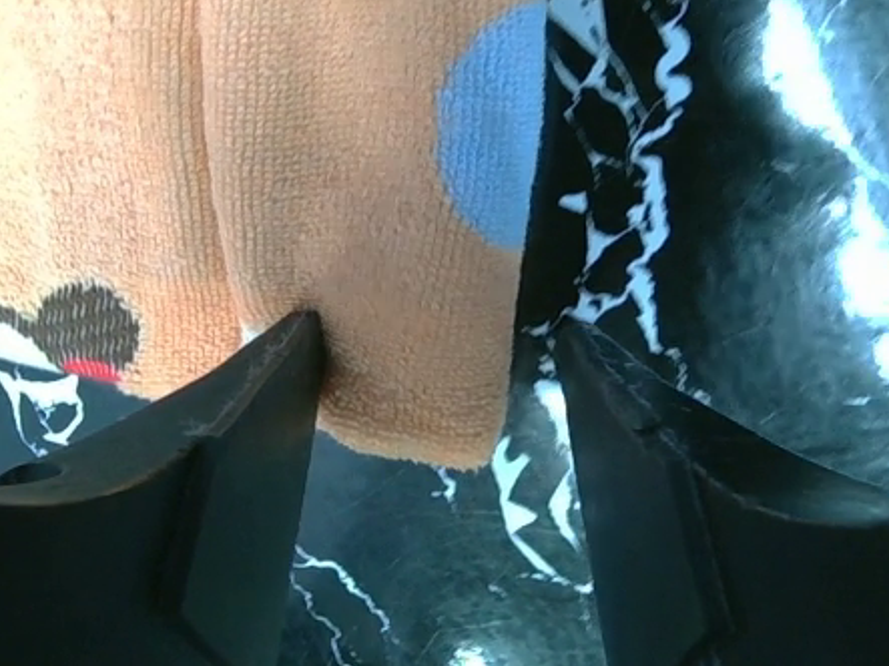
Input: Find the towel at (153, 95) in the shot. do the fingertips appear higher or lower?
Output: lower
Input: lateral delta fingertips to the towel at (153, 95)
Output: 5.2 centimetres to the left
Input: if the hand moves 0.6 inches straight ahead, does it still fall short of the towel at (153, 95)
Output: yes
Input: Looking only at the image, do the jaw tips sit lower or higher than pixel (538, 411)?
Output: higher
